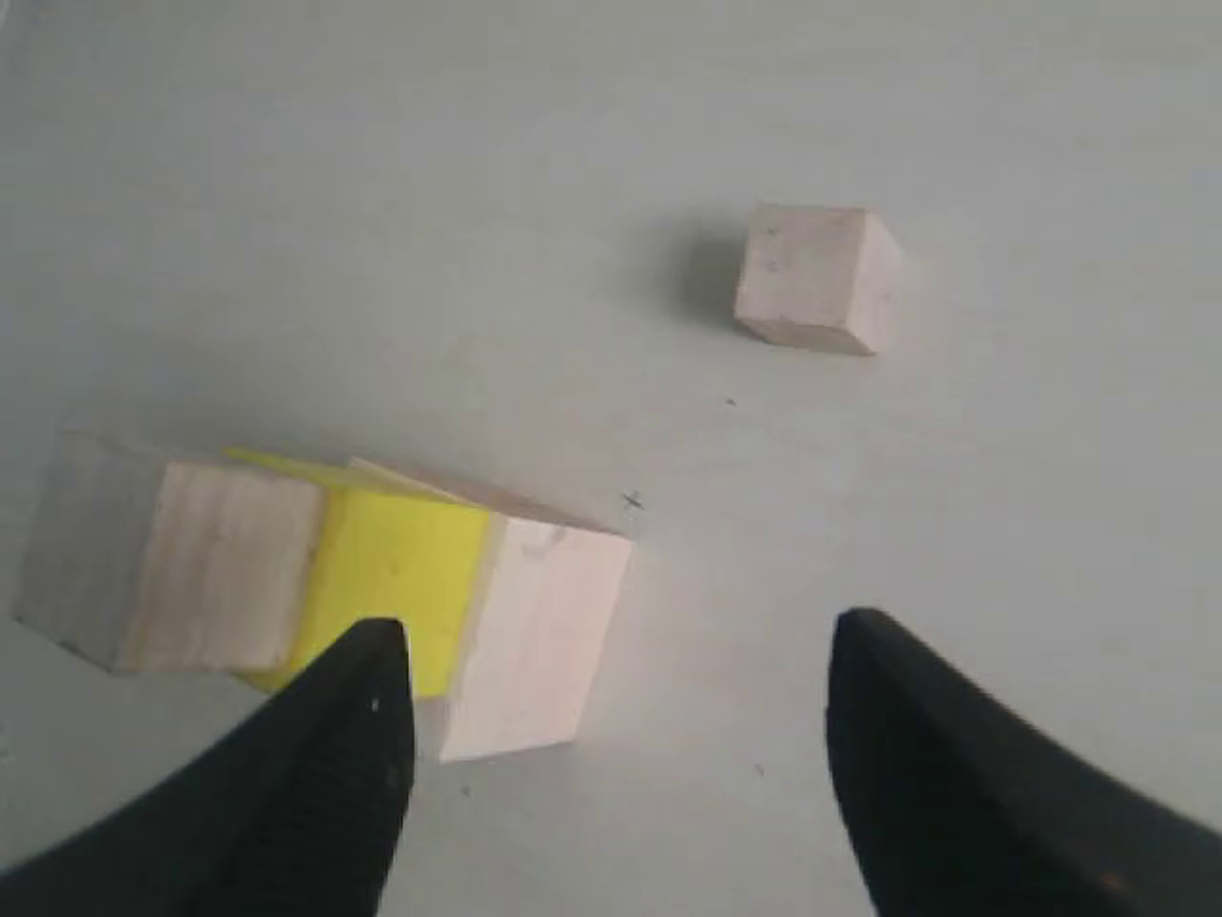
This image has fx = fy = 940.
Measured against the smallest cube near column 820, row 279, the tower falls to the left in the image.
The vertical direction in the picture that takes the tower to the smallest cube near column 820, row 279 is up.
